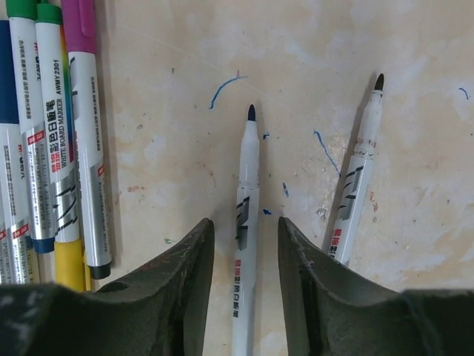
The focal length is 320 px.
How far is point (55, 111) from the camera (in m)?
0.134
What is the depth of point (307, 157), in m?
0.147
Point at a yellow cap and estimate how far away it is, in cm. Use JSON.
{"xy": [68, 250], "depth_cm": 14.7}
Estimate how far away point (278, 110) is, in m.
0.143
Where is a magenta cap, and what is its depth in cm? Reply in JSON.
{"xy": [78, 16], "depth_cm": 12.7}
